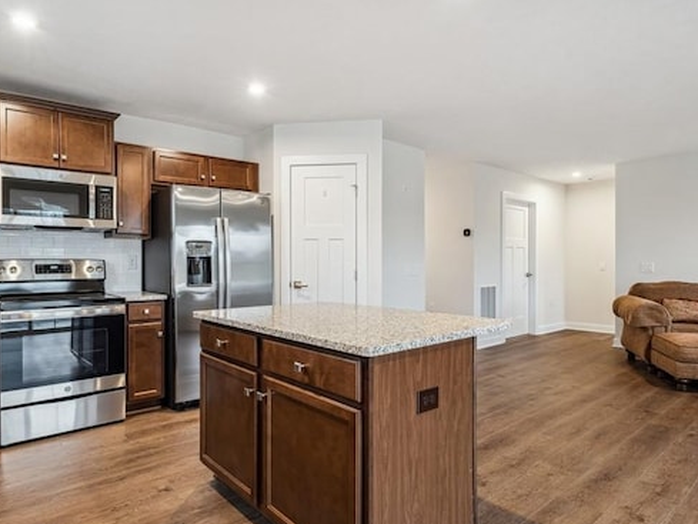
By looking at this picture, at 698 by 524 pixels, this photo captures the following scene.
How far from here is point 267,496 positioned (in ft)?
6.62

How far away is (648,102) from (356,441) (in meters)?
3.83

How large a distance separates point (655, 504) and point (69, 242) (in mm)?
4100

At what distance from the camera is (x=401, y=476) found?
1670 mm

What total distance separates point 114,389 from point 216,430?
1394 millimetres

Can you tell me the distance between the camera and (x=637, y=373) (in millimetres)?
5190

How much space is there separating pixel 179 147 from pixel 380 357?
350cm

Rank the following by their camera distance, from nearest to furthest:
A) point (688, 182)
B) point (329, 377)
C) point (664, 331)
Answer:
point (329, 377), point (664, 331), point (688, 182)

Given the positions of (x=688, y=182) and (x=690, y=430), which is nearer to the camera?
(x=690, y=430)

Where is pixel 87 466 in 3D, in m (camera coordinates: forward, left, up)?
(2.64, 1.50, -1.17)

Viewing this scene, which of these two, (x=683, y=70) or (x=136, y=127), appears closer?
(x=683, y=70)

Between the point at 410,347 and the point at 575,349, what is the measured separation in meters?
5.65

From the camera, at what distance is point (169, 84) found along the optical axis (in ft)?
10.9

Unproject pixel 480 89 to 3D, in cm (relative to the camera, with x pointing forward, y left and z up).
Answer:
(358, -95, 127)

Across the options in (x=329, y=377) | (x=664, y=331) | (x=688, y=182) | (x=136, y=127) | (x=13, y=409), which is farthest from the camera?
(x=688, y=182)

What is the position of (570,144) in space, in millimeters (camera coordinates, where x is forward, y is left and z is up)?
(5428, -2402, 1283)

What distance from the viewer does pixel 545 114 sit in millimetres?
4266

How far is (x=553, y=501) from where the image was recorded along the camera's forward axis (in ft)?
8.04

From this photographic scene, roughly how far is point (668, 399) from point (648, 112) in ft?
7.98

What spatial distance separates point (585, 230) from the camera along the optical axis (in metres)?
8.06

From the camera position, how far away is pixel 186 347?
368cm

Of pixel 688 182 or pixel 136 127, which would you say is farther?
pixel 688 182

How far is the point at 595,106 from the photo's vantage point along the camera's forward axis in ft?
13.3
